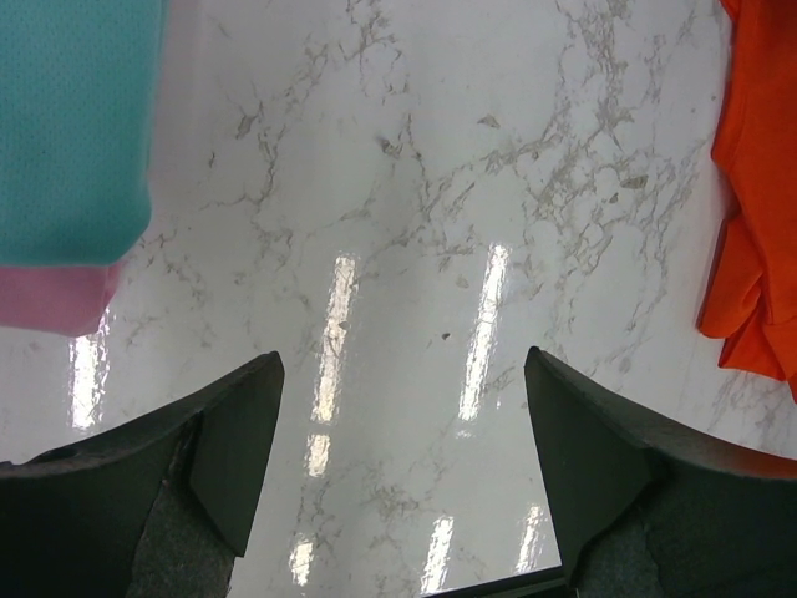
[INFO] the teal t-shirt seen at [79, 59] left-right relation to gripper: left
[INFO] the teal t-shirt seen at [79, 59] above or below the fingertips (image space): above
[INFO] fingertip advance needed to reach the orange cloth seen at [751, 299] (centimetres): 16
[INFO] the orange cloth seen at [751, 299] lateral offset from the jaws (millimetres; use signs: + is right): 269
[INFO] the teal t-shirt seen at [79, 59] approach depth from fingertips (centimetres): 3
